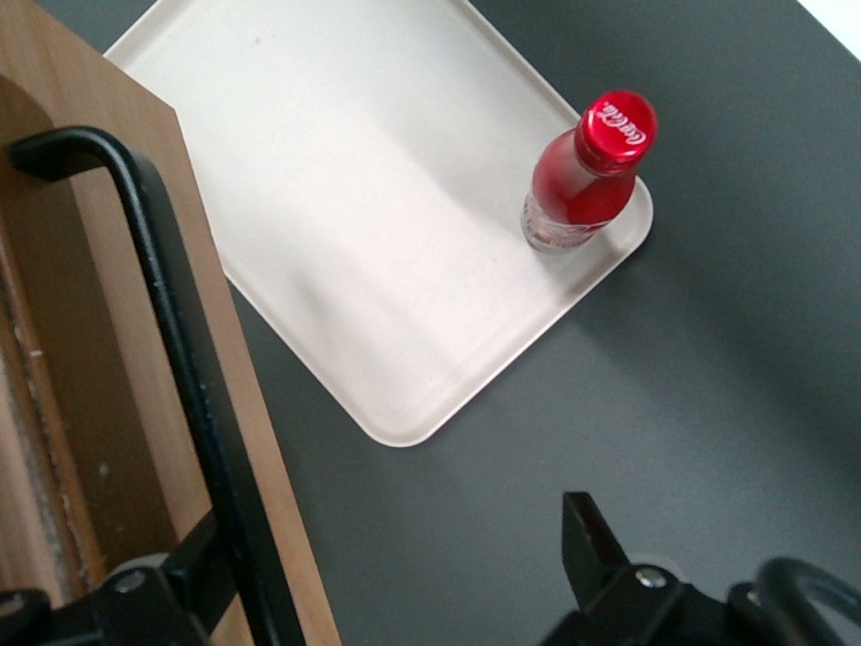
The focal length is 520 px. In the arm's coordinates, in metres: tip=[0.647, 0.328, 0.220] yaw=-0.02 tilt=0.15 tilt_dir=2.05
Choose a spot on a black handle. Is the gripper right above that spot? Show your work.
Black handle: pixel (61, 154)
Spot straight below the gripper: (448, 394)
Gap right in the image ≈ -0.077 m
Gap up in the image ≈ 0.095 m
Image right, in the arm's axes = (cos(yaw), sin(yaw)) = (cos(-0.02), sin(-0.02)) = (1.000, -0.020)
Image up, in the arm's axes = (-sin(yaw), cos(yaw)) = (0.020, 1.000)
Move = gap right × image right + gap up × image up = -0.077 × (1.000, -0.020) + 0.095 × (0.020, 1.000) = (-0.075, 0.097) m
New position = tip + move = (0.647, 0.328) + (-0.075, 0.097) = (0.572, 0.425) m
Length of the move = √((-0.075)² + 0.097²) = 0.123 m
Lined up (within 0.02 m)? 0.123 ≥ 0.02, so no
